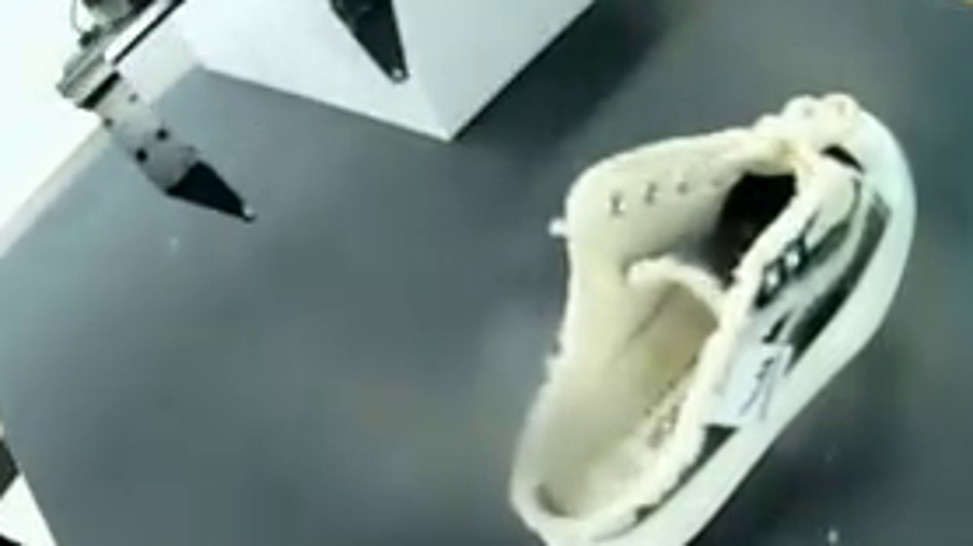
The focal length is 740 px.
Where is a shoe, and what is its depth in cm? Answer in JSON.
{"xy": [659, 348], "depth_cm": 31.0}
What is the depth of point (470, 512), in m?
0.333
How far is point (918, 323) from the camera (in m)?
0.319
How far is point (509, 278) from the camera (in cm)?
40.8
